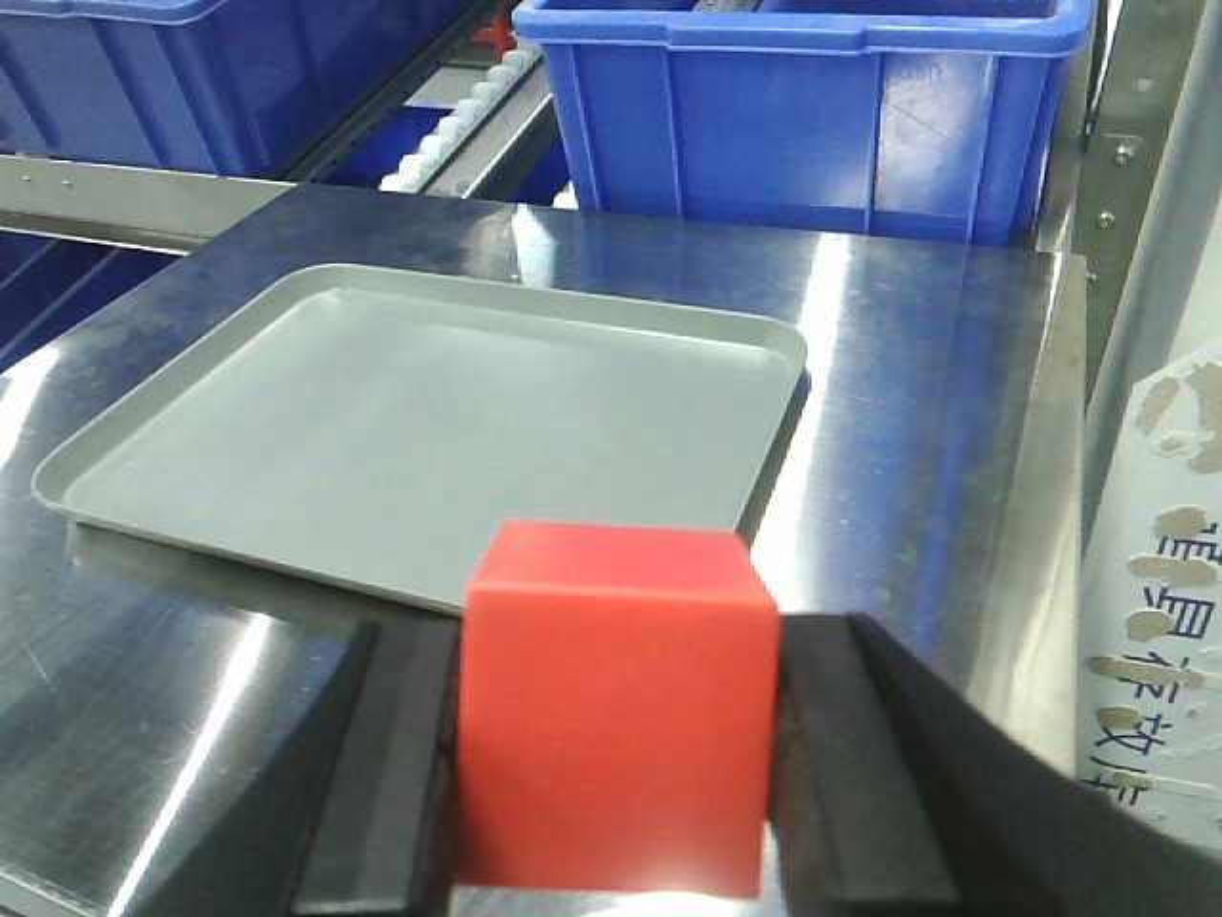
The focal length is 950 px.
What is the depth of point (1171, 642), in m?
0.957
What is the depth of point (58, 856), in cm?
32.8
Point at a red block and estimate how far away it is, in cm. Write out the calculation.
Position in the image: (617, 705)
Endpoints: (459, 701), (774, 716)
Size in pixels = sqrt((774 - 459)^2 + (716 - 701)^2) = 315 px
Physical size ≈ 3.4 cm
Depth = focal length * physical size / size in pixels = 950 * 3.4 / 315 = 10.3 cm
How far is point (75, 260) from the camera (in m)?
1.436
